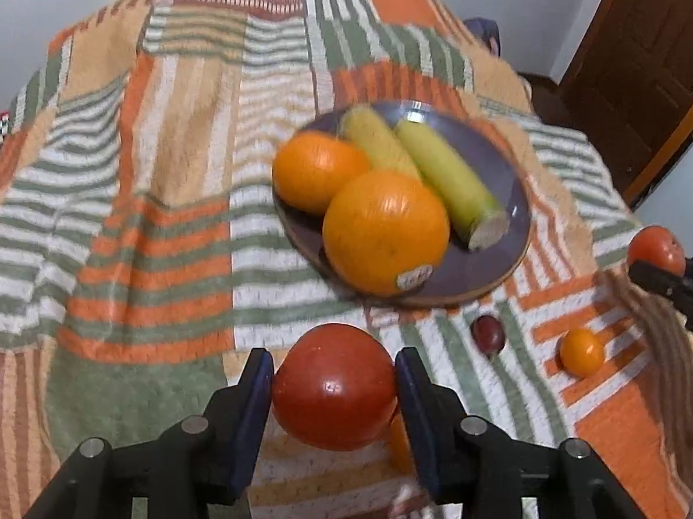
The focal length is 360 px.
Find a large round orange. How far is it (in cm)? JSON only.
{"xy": [385, 226], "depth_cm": 16.6}
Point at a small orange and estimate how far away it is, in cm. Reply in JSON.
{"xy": [313, 163], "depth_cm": 20.0}
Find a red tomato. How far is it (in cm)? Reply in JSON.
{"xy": [333, 394], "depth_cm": 10.6}
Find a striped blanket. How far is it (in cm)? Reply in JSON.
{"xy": [100, 276], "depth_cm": 19.0}
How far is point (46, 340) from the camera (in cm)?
14.5
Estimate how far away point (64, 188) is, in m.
0.237
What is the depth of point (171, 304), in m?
0.200
